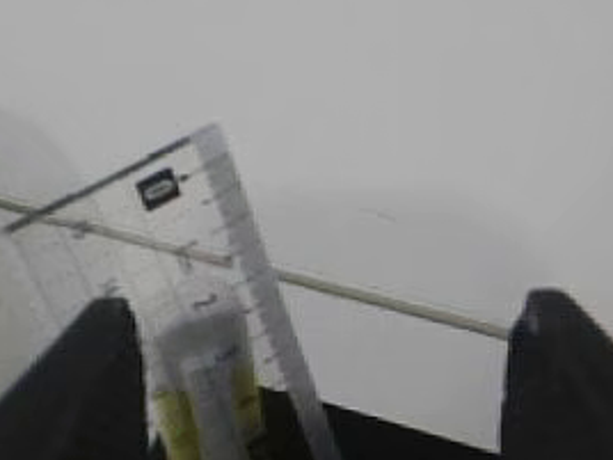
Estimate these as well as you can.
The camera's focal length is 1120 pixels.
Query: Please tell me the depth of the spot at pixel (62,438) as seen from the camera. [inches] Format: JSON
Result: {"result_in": 3.6}
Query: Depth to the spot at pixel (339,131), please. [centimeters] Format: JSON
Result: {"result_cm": 34.5}
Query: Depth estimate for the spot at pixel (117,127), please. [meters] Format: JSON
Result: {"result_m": 0.360}
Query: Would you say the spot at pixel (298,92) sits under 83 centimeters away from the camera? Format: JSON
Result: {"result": true}
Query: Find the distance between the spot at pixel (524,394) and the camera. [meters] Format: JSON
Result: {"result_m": 0.112}
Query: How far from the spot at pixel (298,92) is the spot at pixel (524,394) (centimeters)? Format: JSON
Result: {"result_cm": 25.4}
